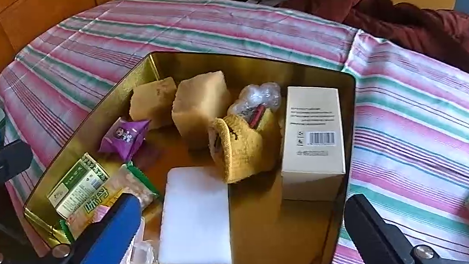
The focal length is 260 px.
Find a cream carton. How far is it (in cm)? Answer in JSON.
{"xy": [313, 137], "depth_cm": 21.3}
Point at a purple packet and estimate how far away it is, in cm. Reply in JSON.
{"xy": [124, 137], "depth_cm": 27.1}
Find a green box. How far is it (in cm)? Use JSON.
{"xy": [78, 185], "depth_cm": 22.8}
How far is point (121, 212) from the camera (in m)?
0.095
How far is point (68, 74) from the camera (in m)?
0.456
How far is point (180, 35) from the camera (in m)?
0.478
